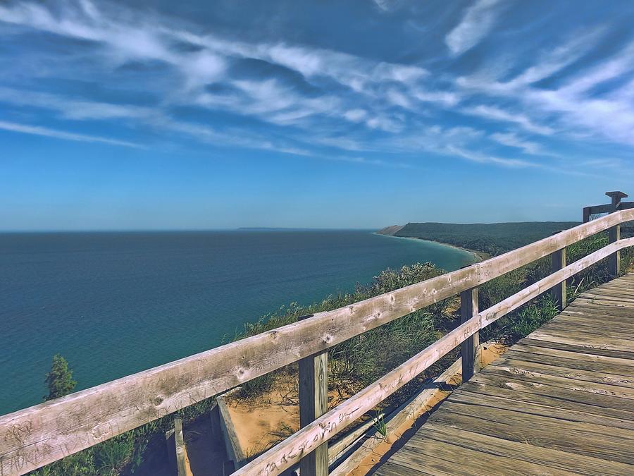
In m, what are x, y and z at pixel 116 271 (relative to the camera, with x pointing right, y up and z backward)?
(-26.80, -4.43, -50.28)

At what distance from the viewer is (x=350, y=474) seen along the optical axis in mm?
2832

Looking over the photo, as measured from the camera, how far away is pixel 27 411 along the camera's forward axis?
102 centimetres

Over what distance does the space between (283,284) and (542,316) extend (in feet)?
86.3

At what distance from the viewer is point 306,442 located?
1.82 m

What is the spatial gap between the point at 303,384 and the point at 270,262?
168 feet

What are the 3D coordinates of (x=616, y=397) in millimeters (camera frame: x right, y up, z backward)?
(2235, -1190, -2811)

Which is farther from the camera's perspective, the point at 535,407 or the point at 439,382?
the point at 439,382

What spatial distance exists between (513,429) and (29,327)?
84.5 feet

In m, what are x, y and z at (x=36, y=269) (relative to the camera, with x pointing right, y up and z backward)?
(-41.90, -4.73, -56.12)

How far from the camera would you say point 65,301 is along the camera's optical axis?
94.8ft

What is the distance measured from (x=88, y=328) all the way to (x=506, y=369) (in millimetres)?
21867

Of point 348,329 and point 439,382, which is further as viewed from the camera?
point 439,382

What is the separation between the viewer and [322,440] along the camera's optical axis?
1.92 meters

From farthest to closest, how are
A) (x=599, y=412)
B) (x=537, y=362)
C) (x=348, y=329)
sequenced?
(x=537, y=362), (x=599, y=412), (x=348, y=329)

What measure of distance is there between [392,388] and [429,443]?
0.40 meters

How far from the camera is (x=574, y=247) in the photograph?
8.07 meters

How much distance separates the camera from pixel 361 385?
5.43m

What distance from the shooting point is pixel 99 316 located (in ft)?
75.4

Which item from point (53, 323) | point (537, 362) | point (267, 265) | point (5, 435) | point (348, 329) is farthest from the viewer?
point (267, 265)

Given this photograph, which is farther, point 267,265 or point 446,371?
point 267,265

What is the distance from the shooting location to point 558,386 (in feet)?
9.90

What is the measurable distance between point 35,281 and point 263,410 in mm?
49164
